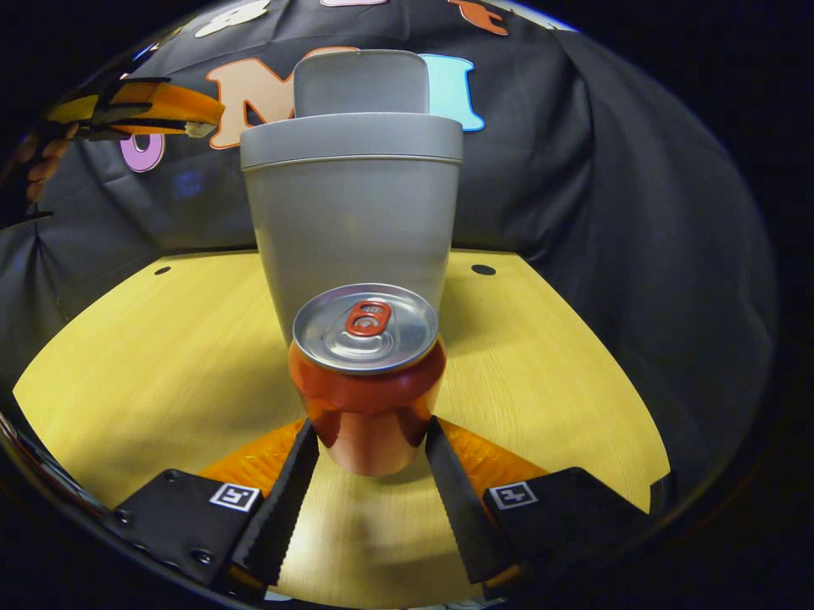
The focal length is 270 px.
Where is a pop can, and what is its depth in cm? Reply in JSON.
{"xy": [366, 348], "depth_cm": 9.1}
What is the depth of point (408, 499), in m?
0.171
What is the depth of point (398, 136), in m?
0.166
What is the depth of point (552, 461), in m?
0.183
